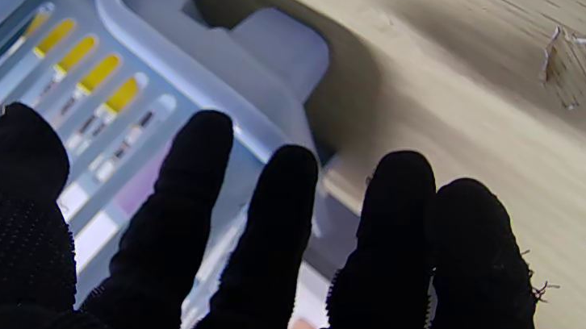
(1) How far from the camera would you say the point at column 269, row 150 is?
Solution: 19.0 centimeters
(2) How far away does the point at column 176, row 108 sit from the point where this was shot?
Solution: 20.0 centimeters
(3) Compute the depth of the point at column 24, row 17 in camera coordinates.
Solution: 22.0 centimeters
(4) How far away from the viewer does the slotted blue plastic basket located at column 119, row 39 sit?
Solution: 20.4 centimeters
(5) Can you tell how far the point at column 265, row 106 is from the camera?
Solution: 20.3 centimeters
(6) What's the depth of the point at column 167, row 100 in this frame?
Solution: 20.1 centimeters
